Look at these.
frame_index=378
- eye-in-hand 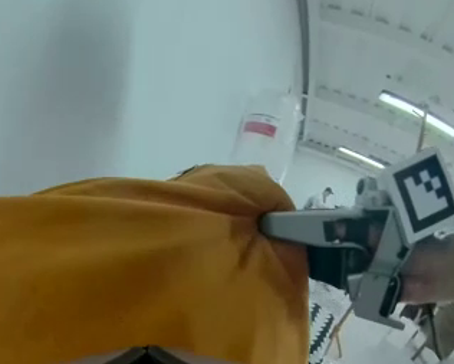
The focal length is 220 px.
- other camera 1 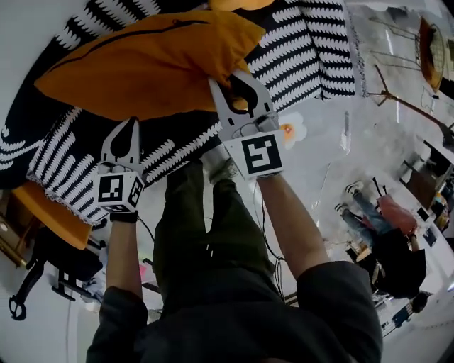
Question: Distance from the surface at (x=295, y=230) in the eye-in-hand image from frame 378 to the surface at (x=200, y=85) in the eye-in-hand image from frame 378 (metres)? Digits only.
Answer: 0.670

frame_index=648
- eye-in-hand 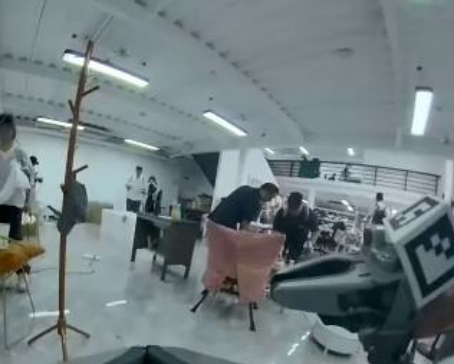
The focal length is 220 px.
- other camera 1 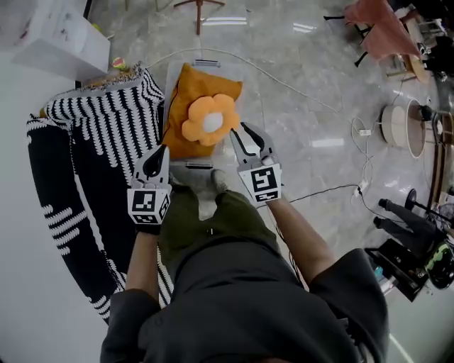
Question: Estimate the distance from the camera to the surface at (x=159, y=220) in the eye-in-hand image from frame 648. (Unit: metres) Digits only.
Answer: 2.515

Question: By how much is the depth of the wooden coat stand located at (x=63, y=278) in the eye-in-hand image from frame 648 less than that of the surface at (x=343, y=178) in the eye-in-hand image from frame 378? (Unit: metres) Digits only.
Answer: 5.042

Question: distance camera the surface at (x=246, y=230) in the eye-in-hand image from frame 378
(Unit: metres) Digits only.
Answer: 0.226

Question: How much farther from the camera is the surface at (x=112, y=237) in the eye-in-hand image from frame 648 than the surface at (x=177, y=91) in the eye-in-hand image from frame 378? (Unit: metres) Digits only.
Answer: 3.069

